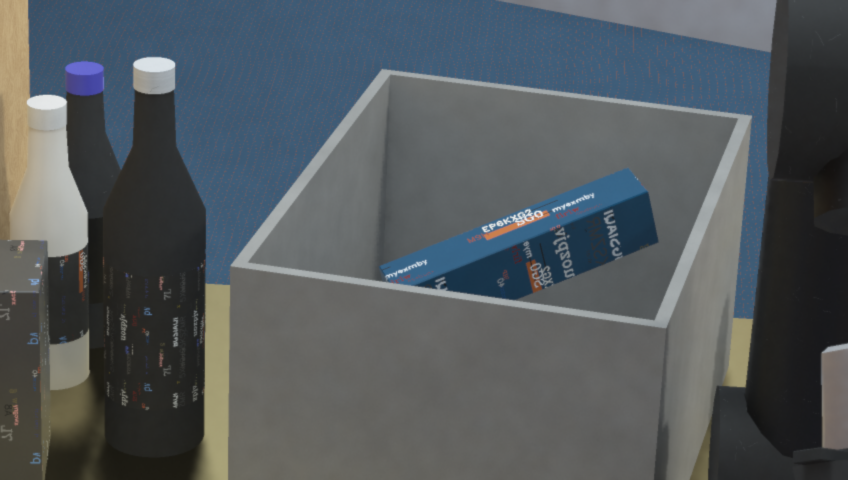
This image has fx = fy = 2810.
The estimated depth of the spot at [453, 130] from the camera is 2.3 metres.
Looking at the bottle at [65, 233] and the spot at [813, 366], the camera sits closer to the spot at [813, 366].
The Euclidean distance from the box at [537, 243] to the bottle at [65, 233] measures 0.4 metres.
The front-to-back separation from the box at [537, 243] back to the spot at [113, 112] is 3.1 metres.
